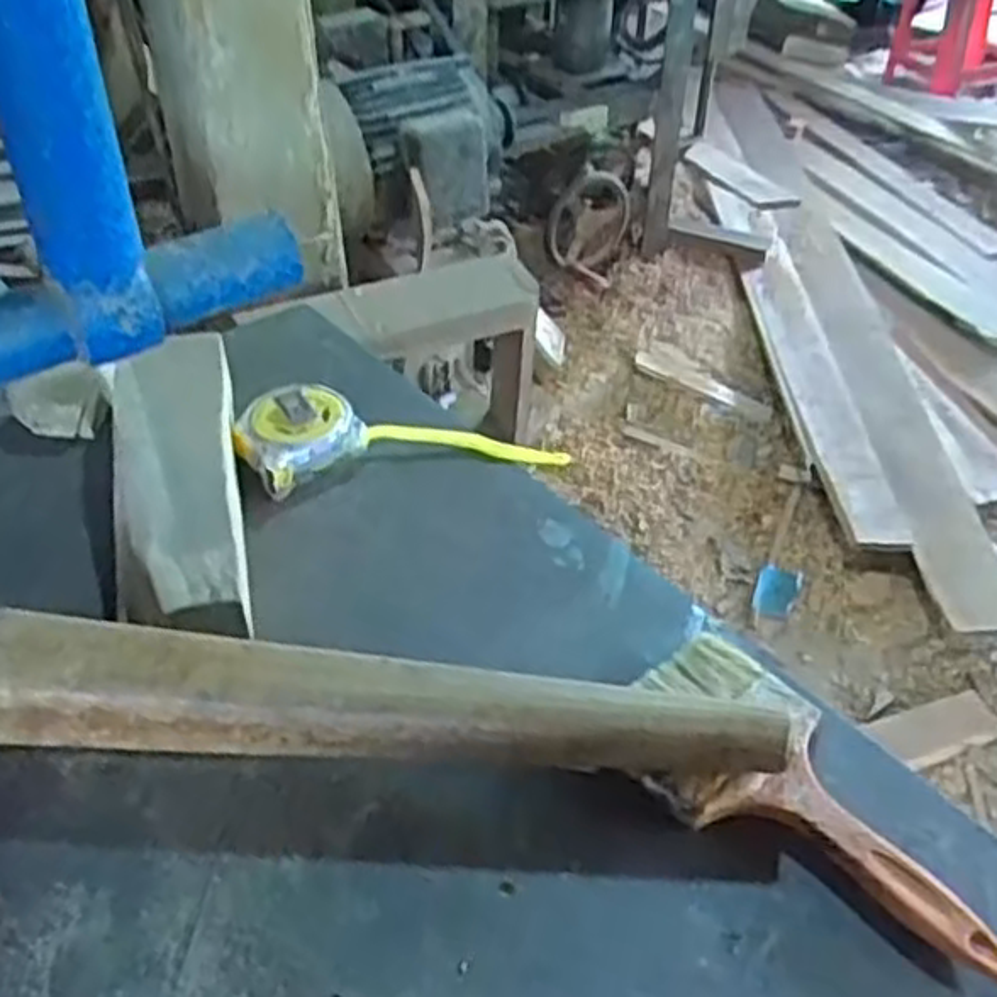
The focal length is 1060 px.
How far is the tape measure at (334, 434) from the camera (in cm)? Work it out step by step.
Edges: (265, 492), (571, 456)
Real span ≈ 18.7 cm
Span in pixels = √((571 − 265)² + (492 − 456)²) = 308 px
Distance from the camera = focal length × real span / span in pixels = 1060 × 18.7 / 308 = 64.4 cm
